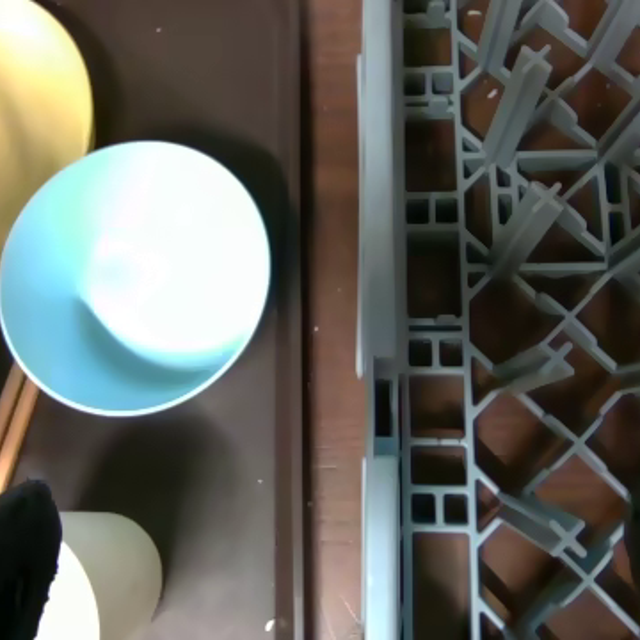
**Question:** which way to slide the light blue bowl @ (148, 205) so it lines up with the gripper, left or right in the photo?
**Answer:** right

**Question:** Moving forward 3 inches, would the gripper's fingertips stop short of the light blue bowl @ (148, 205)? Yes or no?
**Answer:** yes

